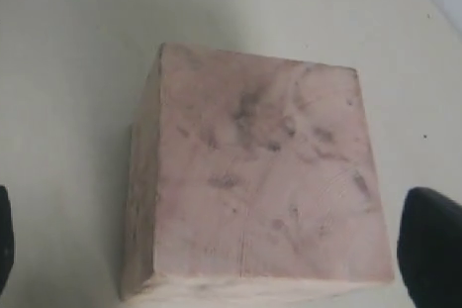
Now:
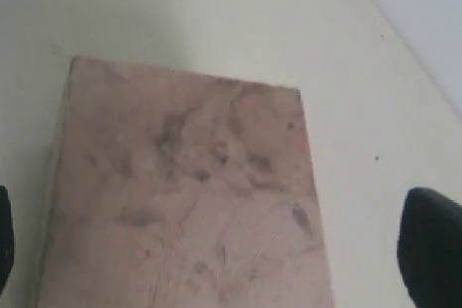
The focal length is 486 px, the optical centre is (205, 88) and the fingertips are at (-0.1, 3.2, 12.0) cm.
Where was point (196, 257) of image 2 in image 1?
[273, 216]
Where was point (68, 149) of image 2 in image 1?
[165, 123]
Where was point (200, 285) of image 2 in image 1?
[278, 239]
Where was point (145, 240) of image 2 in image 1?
[231, 200]
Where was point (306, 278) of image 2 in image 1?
[366, 235]
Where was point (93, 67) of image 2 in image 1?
[178, 52]
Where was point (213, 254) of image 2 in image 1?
[287, 213]
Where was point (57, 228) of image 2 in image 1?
[163, 188]
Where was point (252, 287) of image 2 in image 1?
[321, 242]
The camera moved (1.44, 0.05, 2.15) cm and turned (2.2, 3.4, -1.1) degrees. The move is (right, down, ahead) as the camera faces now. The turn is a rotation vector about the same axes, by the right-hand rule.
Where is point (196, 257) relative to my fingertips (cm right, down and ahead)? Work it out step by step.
In image 1: (273, 216)
Lens distortion: small
Corrected for the turn = (273, 216) rotated by (-2.2, -3.4, 1.1) degrees = (242, 236)
Shift in x = 242 − 196 = 46 px
Pixels from centre = 242 − 205 = 37 px
Depth = (focal length × move right − pixels from centre × move ahead) / shift = (486 × 1.44 − 37 × 2.15) / 46 = (699.84 − 79.55) / 46 = 620.29 / 46 = 13.5 cm
Right of the camera = (x − centre x) × depth / focal length = (196 − 205) × 13.5 / 486 = -0.2 cm
Down from the camera = (y − centre y) × depth / focal length = (257 − 88) × 13.5 / 486 = 4.7 cm
From the fingertips = (right, down, depth) − fingertips = (-0.2, 4.7, 13.5) − (-0.1, 3.2, 12.0) = (-0.1, 1.5, 1.5) cm
Between the fingers? no
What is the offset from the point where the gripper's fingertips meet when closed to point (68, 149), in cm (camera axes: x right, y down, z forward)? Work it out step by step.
In image 1: (165, 123)
Lens distortion: small
Corrected for the turn = (165, 123) rotated by (-2.2, -3.4, 1.1) degrees = (135, 141)
Shift in x = 135 − 68 = 67 px
Pixels from centre = 135 − 205 = -70 px
Depth = (focal length × move right − pixels from centre × move ahead) / shift = (486 × 1.44 − (-70) × 2.15) / 67 = (699.84 − (-150.5)) / 67 = 850.34 / 67 = 12.7 cm
Right of the camera = (x − centre x) × depth / focal length = (68 − 205) × 12.7 / 486 = -3.6 cm
Down from the camera = (y − centre y) × depth / focal length = (149 − 88) × 12.7 / 486 = 1.6 cm
From the fingertips = (right, down, depth) − fingertips = (-3.6, 1.6, 12.7) − (-0.1, 3.2, 12.0) = (-3.5, -1.6, 0.7) cm
Between the fingers? maybe
